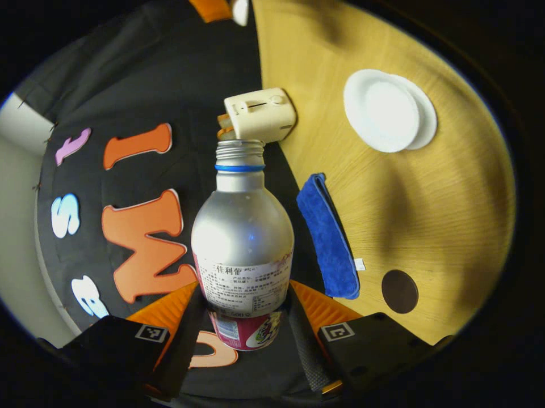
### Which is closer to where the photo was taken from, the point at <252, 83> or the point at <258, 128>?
the point at <258, 128>

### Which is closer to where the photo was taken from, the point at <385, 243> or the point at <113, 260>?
the point at <385, 243>

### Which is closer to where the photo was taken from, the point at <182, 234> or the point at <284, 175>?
the point at <182, 234>

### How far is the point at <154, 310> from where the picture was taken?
2.9 in

